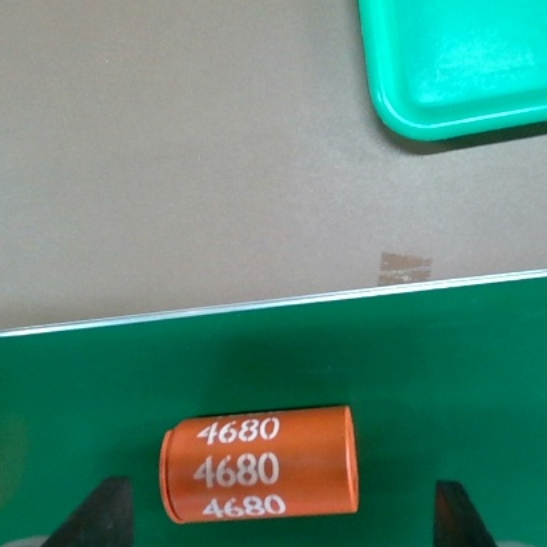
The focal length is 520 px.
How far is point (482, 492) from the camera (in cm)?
23.8
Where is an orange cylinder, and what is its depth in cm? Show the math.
Location: (275, 463)
Edge pixels: (160, 470), (355, 458)
Size in pixels = sqrt((355 - 160)**2 + (470 - 458)**2) = 195 px
Real size ~ 8.2 cm
Distance = focal length * real size / size in pixels = 520 * 8.2 / 195 = 21.9 cm
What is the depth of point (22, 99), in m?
0.31
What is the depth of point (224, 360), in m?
0.24
